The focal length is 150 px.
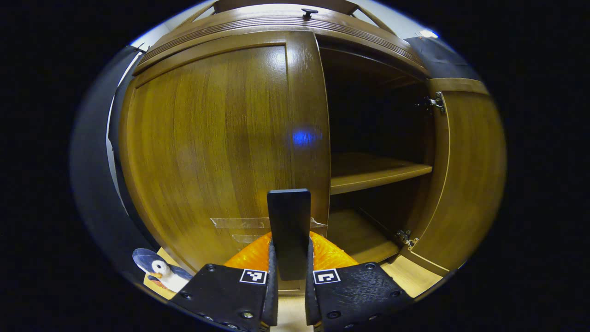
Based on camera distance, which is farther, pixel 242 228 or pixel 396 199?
pixel 396 199

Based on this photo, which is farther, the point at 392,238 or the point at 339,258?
the point at 392,238

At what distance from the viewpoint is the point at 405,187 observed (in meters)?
0.29

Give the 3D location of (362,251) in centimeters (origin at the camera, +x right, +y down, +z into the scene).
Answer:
(19.2, 27.0, 31.7)

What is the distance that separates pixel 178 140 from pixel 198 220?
0.11m

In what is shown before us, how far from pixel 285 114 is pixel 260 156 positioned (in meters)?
0.05

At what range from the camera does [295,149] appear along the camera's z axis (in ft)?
0.45

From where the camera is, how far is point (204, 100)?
10.9cm

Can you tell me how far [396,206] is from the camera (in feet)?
1.06

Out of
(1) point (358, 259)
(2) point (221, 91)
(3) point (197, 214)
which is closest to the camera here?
(2) point (221, 91)

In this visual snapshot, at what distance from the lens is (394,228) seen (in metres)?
0.32

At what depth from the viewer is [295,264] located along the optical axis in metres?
0.11

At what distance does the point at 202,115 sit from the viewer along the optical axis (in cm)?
11.3

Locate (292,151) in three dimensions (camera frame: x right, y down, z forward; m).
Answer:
(-0.002, -0.016, 0.137)

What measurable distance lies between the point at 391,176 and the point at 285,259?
0.576ft

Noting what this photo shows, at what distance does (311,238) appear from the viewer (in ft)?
0.38

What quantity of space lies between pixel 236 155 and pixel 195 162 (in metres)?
0.05

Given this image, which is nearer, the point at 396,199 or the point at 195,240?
the point at 195,240

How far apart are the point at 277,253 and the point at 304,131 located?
0.13m

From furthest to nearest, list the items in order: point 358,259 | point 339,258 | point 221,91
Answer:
point 358,259 > point 221,91 > point 339,258

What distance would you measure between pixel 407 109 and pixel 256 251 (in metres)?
0.39

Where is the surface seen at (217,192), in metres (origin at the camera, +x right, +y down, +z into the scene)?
(-0.081, 0.031, 0.138)

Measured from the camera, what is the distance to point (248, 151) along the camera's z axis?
133mm
